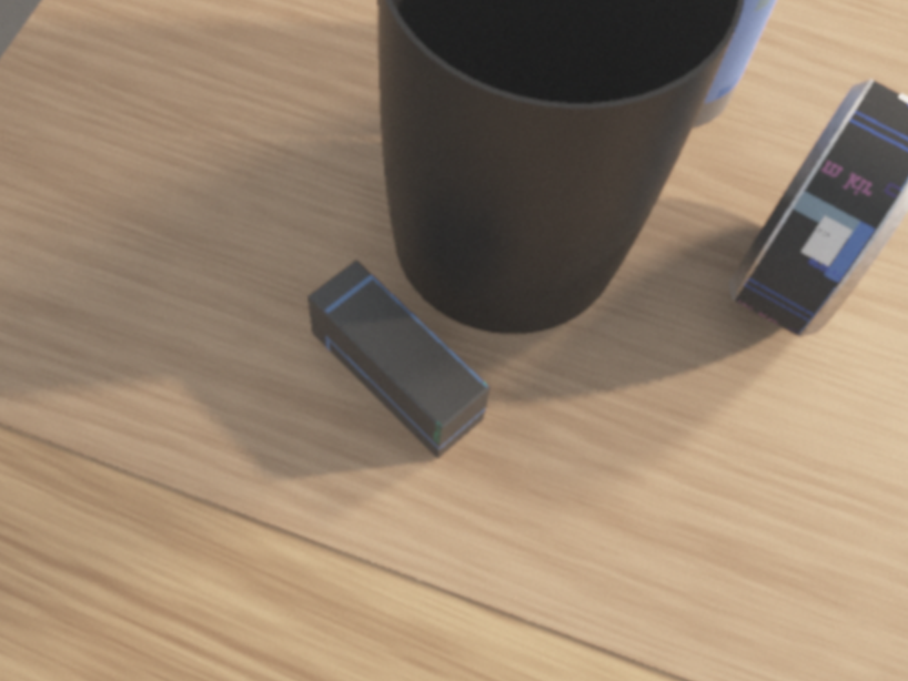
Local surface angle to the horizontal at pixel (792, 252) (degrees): 65
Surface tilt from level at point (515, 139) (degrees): 90
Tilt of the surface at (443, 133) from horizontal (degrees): 89
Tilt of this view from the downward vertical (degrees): 29
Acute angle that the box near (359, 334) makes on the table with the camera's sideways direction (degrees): 46
